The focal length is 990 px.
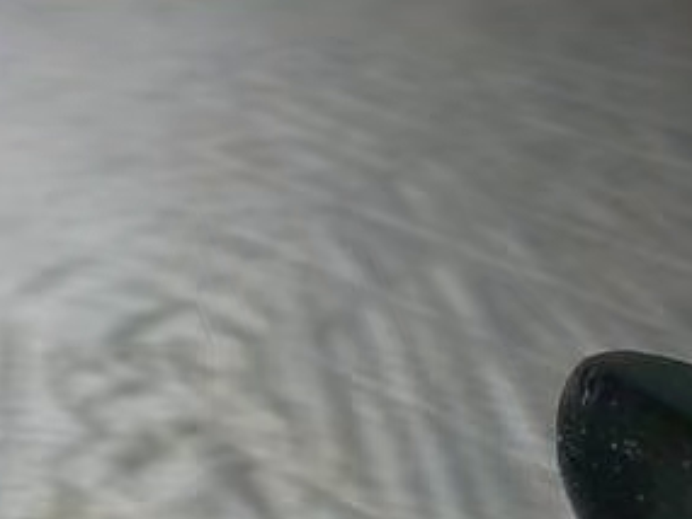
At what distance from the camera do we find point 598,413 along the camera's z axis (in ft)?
0.331

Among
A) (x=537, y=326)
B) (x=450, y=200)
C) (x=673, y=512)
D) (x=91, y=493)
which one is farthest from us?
(x=450, y=200)

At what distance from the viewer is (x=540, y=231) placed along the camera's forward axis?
840 mm

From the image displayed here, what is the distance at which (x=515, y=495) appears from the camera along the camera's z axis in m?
0.576

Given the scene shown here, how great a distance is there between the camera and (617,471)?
97 mm

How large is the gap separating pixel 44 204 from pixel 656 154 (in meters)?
0.574

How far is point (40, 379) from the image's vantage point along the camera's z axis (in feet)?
2.037

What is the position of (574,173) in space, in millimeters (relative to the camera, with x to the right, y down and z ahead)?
(203, -77, 938)

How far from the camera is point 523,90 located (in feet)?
3.602

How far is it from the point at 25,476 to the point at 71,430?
0.045m

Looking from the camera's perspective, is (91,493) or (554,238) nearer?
(91,493)

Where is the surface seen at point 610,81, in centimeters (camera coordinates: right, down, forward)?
(28.3, -19.3, 113.7)

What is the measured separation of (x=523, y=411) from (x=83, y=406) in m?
0.278

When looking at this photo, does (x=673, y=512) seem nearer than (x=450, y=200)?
Yes

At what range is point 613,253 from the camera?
824mm

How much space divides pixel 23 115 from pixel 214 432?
0.499m

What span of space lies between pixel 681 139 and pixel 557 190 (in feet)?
0.615

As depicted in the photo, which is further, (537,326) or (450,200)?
(450,200)

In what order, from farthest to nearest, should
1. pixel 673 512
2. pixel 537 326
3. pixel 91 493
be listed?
1. pixel 537 326
2. pixel 91 493
3. pixel 673 512

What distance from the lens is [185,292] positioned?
0.721 meters

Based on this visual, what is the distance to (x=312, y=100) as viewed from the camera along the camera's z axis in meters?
1.029

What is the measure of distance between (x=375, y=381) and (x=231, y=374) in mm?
94

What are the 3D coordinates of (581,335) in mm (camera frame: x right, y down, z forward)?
(162, 55, 718)
